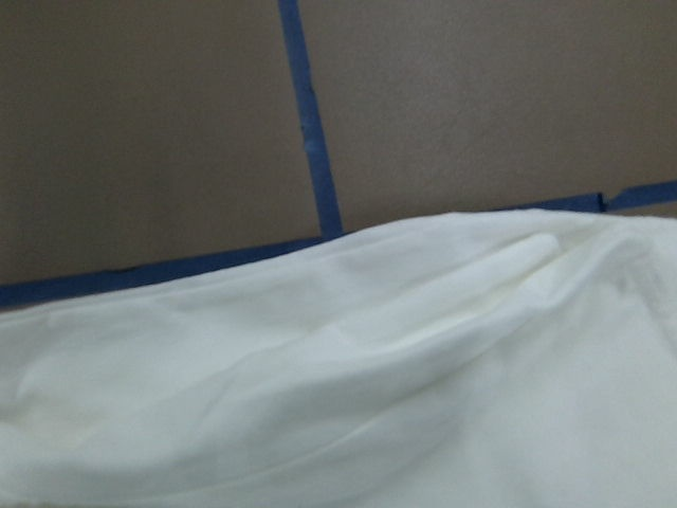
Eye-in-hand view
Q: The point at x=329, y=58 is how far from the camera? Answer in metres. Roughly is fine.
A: 0.24 m
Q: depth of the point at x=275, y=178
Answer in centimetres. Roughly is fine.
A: 23 cm
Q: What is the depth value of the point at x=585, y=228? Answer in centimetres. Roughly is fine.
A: 21 cm
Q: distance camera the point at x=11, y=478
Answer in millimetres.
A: 183 mm
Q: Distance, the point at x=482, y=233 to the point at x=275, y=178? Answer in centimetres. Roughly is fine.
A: 10 cm
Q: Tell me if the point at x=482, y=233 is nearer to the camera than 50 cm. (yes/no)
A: yes
